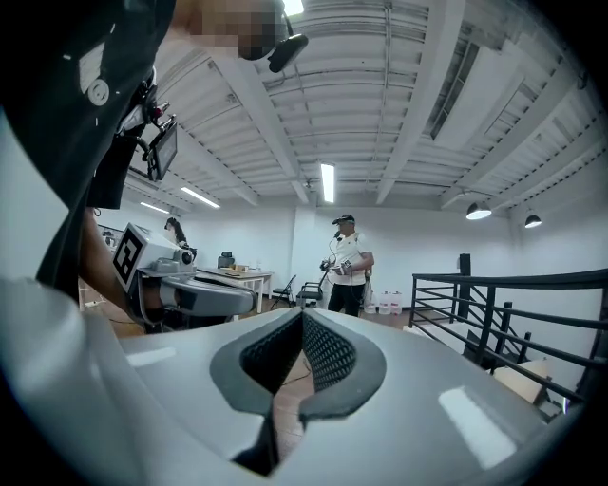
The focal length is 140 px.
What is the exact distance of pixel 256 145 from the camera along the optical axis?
2.070 metres

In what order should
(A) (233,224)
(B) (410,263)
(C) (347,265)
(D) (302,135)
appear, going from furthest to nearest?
(A) (233,224), (B) (410,263), (D) (302,135), (C) (347,265)

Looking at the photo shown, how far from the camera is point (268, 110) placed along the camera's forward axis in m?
1.317

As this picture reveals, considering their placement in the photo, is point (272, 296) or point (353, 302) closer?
point (353, 302)

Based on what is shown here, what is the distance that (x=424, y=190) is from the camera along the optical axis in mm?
2765

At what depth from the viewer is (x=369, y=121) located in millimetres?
1499

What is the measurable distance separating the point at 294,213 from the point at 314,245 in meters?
1.032

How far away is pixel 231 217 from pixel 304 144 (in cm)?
323.2

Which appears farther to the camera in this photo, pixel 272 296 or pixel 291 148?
pixel 272 296

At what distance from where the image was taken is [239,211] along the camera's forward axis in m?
4.147

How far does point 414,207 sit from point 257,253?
427.7cm

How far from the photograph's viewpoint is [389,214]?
10.515 feet

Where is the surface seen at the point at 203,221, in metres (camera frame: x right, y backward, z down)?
(-3.575, -4.405, -0.704)

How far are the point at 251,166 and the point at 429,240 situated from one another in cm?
439.8

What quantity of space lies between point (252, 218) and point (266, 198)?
0.719m

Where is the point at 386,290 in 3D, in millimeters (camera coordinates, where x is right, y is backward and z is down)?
(1845, -2934, 1130)

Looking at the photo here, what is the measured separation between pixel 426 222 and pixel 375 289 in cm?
208.9

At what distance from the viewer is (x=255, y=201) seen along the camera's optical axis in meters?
3.916

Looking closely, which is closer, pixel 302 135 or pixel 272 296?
pixel 302 135

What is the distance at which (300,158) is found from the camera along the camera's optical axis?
2379mm

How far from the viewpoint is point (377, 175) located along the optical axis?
8.671 feet

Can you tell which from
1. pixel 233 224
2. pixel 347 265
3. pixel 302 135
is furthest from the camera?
pixel 233 224

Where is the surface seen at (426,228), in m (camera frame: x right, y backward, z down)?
(2.967, -2.913, -0.329)
